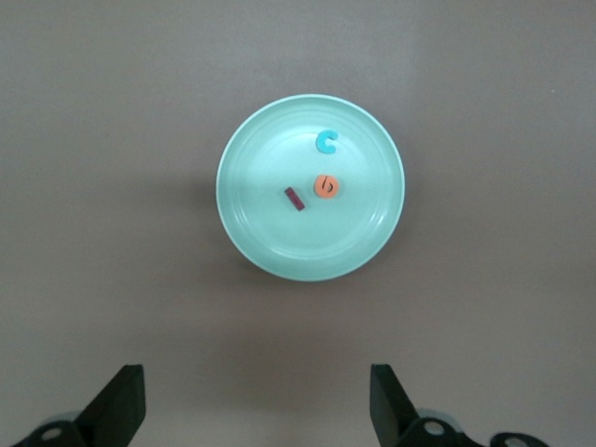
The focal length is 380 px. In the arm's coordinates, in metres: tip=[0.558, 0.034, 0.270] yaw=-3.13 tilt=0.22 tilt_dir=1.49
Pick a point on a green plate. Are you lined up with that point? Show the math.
Green plate: at (259, 223)
Where the gripper would land: (277, 209)
Offset right in the picture ≈ -0.020 m
Offset up in the picture ≈ -0.015 m
Picture right, in the arm's axes = (cos(yaw), sin(yaw)) = (cos(-3.13), sin(-3.13)) = (-1.000, -0.012)
Picture up, in the arm's axes = (-sin(yaw), cos(yaw)) = (0.012, -1.000)
Move = offset right · picture right + offset up · picture up = -0.020 · (-1.000, -0.012) + (-0.015) · (0.012, -1.000) = (0.020, 0.015) m
Goal = tip + move = (0.558, 0.034) + (0.020, 0.015) = (0.578, 0.049) m
Length of the move = √(0.020² + 0.015²) = 0.025 m
Lined up (within 0.02 m)? 0.025 ≥ 0.02, so no
